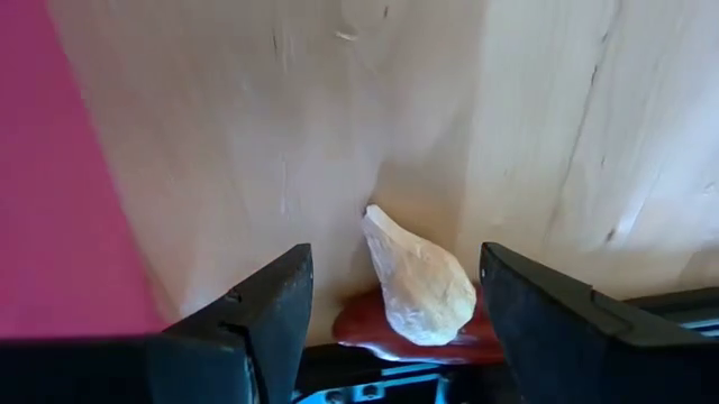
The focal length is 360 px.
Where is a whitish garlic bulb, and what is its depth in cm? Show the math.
Location: (428, 290)
Edges: (385, 312), (432, 243)
Size in pixels = sqrt((432 - 385)**2 + (312 - 243)**2) = 83 px
Real size ~ 3.7 cm
Depth = focal length * real size / size in pixels = 360 * 3.7 / 83 = 16.0 cm
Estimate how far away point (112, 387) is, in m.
0.036
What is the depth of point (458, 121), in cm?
14.2
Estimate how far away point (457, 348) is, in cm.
18.7
